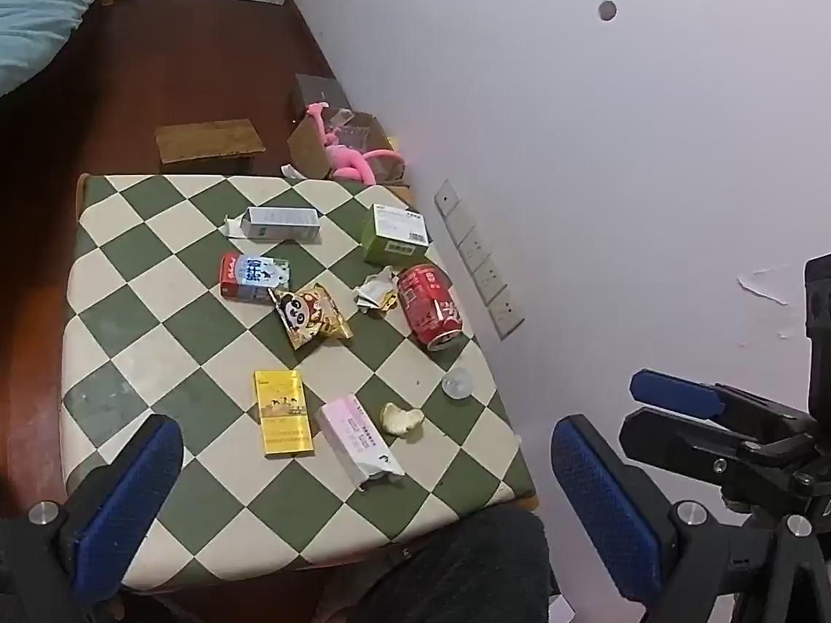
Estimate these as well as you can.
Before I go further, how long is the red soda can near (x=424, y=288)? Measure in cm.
11 cm

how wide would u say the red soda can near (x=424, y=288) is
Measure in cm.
7 cm

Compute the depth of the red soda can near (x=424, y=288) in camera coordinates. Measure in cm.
59 cm

